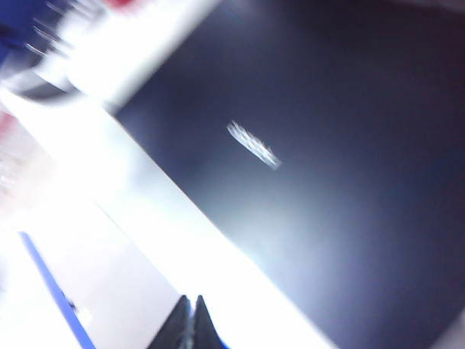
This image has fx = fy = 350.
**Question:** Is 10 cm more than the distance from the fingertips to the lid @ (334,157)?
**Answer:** nope

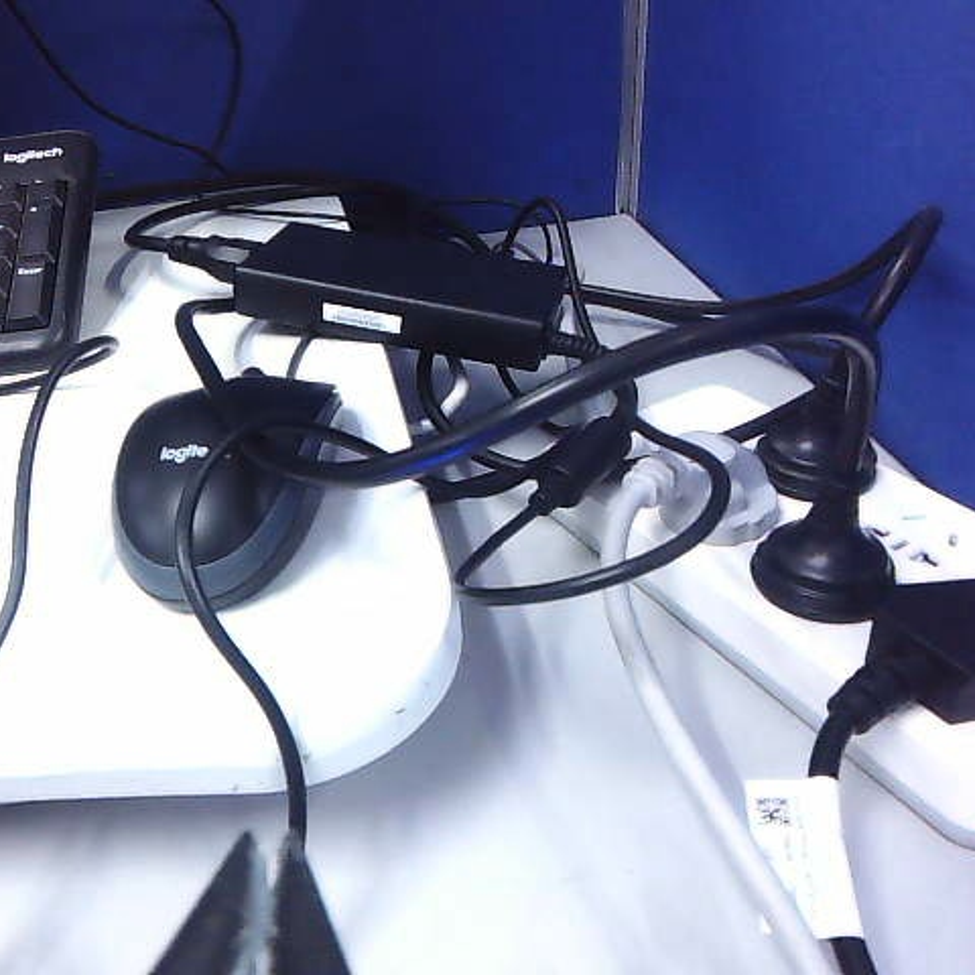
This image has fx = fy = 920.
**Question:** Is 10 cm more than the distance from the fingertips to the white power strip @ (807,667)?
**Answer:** nope

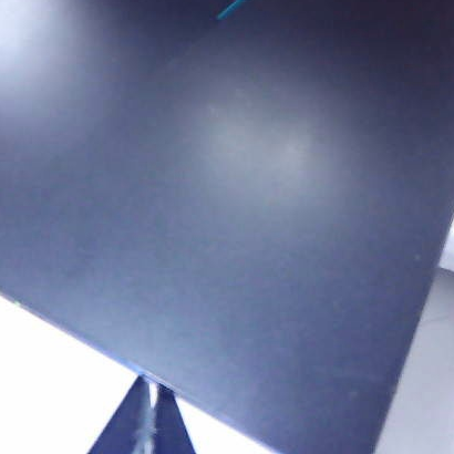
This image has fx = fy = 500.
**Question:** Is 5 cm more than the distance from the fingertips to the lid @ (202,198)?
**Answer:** yep

